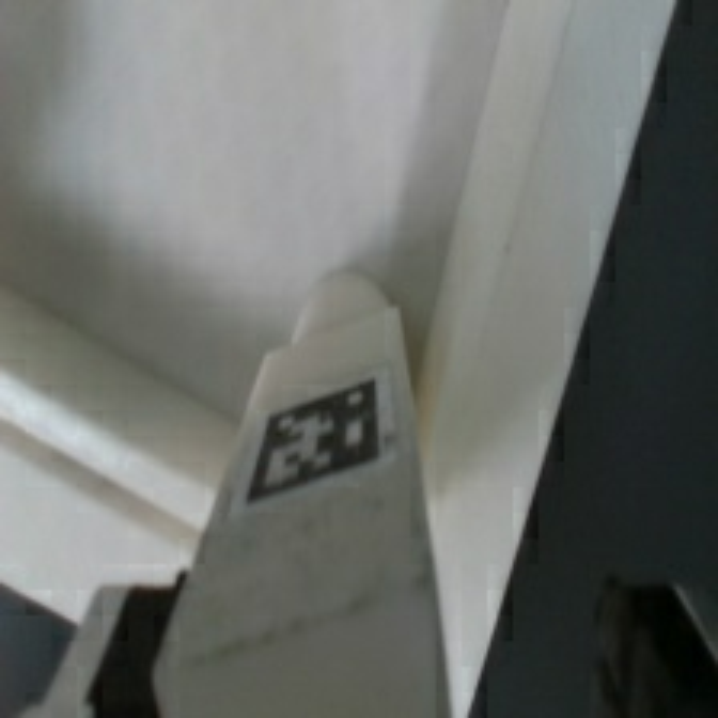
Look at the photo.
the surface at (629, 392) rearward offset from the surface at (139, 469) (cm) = 3
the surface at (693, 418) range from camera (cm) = 15
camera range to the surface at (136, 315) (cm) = 14
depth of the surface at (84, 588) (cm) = 12
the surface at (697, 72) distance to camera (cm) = 14
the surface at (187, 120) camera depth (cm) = 13
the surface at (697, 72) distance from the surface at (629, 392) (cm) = 5
